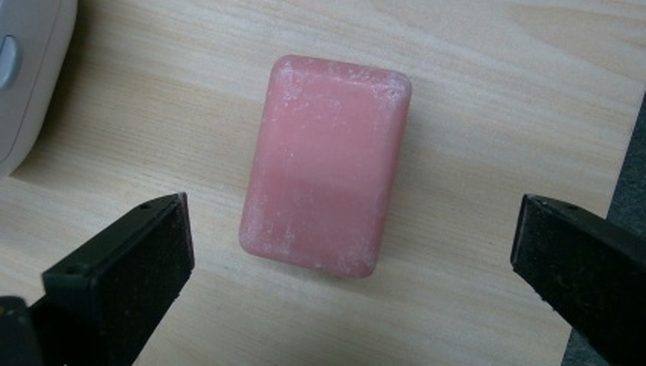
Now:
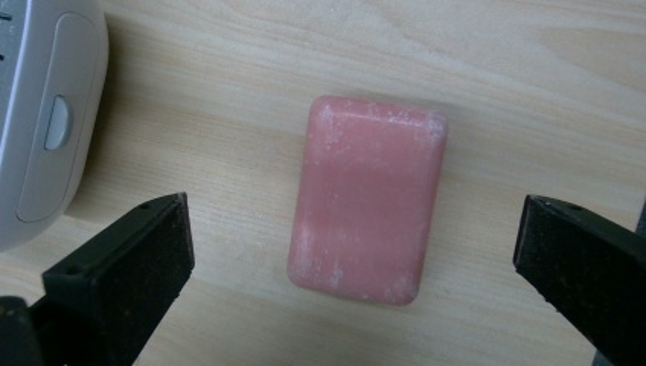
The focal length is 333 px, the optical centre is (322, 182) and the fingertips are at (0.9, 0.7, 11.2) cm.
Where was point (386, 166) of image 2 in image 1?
[344, 125]
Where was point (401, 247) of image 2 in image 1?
[358, 212]
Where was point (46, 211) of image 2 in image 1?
out of view
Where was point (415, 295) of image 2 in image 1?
[372, 266]
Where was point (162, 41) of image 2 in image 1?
[134, 7]
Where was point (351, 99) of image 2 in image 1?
[312, 58]
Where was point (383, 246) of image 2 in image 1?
[338, 209]
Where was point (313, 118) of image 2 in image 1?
[273, 75]
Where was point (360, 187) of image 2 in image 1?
[316, 146]
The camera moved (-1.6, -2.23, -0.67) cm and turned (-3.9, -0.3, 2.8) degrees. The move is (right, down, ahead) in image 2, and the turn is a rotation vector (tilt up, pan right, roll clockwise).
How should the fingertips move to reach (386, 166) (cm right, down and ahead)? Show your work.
In image 1: (344, 125)
Lens distortion: small
Corrected for the turn = (344, 125) rotated by (3.9, 0.3, -2.8) degrees = (343, 100)
Parallax in y = 100 - 166 = -66 px
Pixels from centre = 100 - 182 = -82 px
Depth = (focal length * move down - pixels from centre * move ahead) / parallax = (333 * (-2.23) - (-82) * (-0.67)) / (-66) = (-742.59 - 54.94) / (-66) = -797.53 / (-66) = 12.1 cm
Right of the camera = (x - centre x) * depth / focal length = (386 - 322) * 12.1 / 333 = 2.3 cm
Down from the camera = (y - centre y) * depth / focal length = (166 - 182) * 12.1 / 333 = -0.6 cm
Offset = (right, down, depth) - fingertips = (2.3, -0.6, 12.1) - (0.9, 0.7, 11.2) = (1.4, -1.3, 0.9) cm
Would closing now pinch that exact spot? maybe
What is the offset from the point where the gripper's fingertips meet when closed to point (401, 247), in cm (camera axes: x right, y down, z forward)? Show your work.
In image 1: (358, 212)
Lens distortion: small
Corrected for the turn = (358, 212) rotated by (3.9, 0.3, -2.8) degrees = (360, 187)
Parallax in y = 187 - 247 = -60 px
Pixels from centre = 187 - 182 = 5 px
Depth = (focal length * move down - pixels from centre * move ahead) / parallax = (333 * (-2.23) - 5 * (-0.67)) / (-60) = (-742.59 - (-3.35)) / (-60) = -739.24 / (-60) = 12.3 cm
Right of the camera = (x - centre x) * depth / focal length = (401 - 322) * 12.3 / 333 = 2.9 cm
Down from the camera = (y - centre y) * depth / focal length = (247 - 182) * 12.3 / 333 = 2.4 cm
Offset = (right, down, depth) - fingertips = (2.9, 2.4, 12.3) - (0.9, 0.7, 11.2) = (2.0, 1.7, 1.1) cm
Would closing now pinch that exact spot? no
